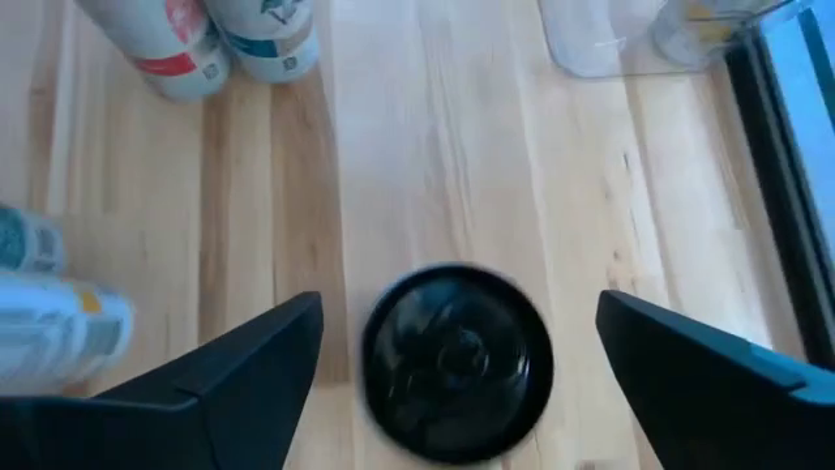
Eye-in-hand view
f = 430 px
the soda can @ (65, 317) offset from the fingertips along pointing direction:
0.07 m
the soda can @ (65, 317) lateral offset relative to the gripper:
left: 0.17 m
